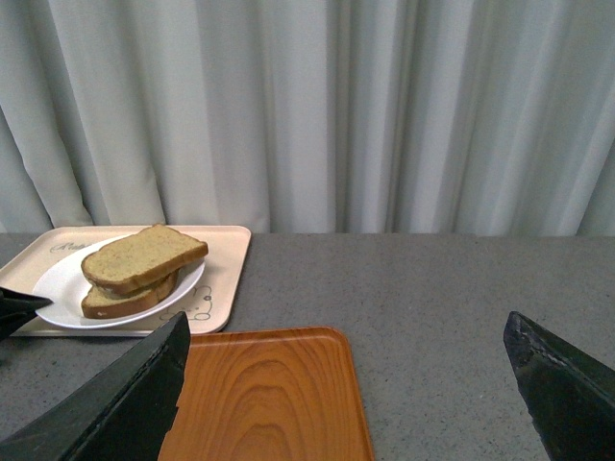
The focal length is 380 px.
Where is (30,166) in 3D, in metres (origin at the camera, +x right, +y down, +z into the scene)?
(-0.447, -0.110, 0.610)

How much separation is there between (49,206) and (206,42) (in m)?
0.397

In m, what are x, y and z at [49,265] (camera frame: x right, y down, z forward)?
(-0.420, 0.050, 0.617)

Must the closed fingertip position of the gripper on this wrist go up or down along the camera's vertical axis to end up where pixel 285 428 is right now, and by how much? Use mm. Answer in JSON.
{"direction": "down", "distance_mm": 165}

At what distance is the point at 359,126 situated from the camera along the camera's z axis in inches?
25.05

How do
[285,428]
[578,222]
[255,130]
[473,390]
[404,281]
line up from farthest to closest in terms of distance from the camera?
[578,222] → [255,130] → [404,281] → [473,390] → [285,428]

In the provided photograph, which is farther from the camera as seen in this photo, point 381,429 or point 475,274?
point 475,274

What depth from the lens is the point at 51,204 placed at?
654mm

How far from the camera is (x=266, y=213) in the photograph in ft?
2.284

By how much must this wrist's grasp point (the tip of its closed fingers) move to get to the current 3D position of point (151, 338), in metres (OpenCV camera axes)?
(-0.043, 0.001, -0.014)

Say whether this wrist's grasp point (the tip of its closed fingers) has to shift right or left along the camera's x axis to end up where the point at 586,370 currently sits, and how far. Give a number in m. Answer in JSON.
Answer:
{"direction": "right", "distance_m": 0.048}

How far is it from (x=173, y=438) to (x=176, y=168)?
0.428 meters

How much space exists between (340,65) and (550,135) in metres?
0.373

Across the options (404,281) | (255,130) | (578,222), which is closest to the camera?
(404,281)

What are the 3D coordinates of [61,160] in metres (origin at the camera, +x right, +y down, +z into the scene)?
(-0.408, -0.122, 0.626)

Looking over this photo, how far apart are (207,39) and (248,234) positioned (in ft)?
1.027

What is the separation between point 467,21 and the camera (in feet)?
1.761

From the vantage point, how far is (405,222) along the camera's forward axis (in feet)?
2.367

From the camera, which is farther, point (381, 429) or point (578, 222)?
point (578, 222)

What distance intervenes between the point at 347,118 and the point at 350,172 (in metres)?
0.095

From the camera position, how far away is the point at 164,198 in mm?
685

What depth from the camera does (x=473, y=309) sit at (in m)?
0.518

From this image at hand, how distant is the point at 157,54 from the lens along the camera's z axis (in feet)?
1.823

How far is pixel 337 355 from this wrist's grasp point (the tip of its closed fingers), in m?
0.365

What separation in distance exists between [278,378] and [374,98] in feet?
1.440

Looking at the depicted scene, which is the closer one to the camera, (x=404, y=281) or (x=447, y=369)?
(x=447, y=369)

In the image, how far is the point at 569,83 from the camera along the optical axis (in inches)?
23.39
